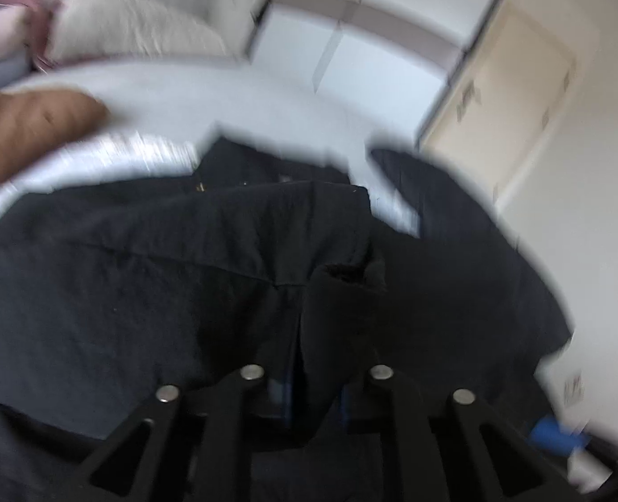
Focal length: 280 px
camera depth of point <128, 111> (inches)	16
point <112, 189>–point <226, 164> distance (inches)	6
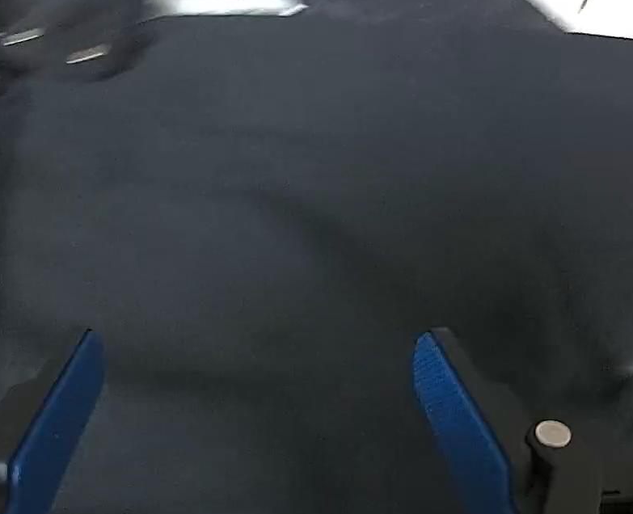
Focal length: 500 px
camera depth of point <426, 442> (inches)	6
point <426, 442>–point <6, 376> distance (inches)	6
